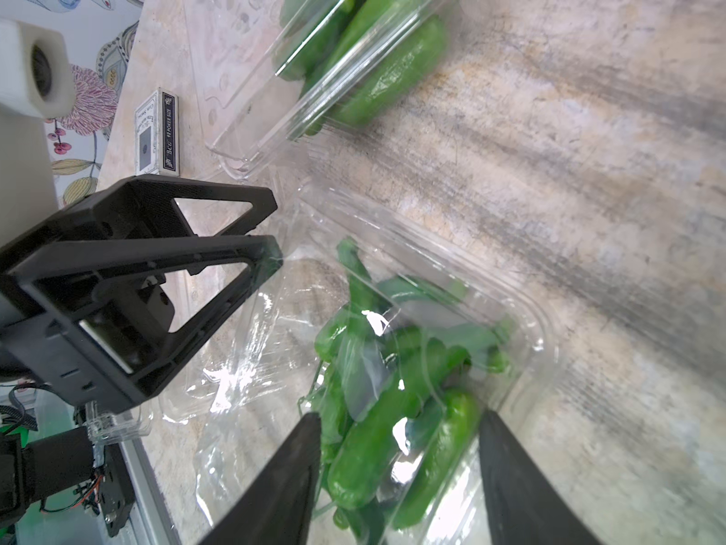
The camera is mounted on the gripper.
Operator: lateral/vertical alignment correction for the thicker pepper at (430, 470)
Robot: Move 0.012 m to the right and 0.033 m down to align with the thicker pepper at (430, 470).
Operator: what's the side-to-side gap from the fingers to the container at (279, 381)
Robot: Just about 0.092 m to the left.
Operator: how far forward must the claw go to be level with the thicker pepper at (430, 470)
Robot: Close to 0.010 m.
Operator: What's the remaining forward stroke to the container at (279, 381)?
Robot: 0.107 m or so.
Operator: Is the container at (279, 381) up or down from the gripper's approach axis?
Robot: To aim directly at the container at (279, 381), the end effector must shift, in its own frame, down.
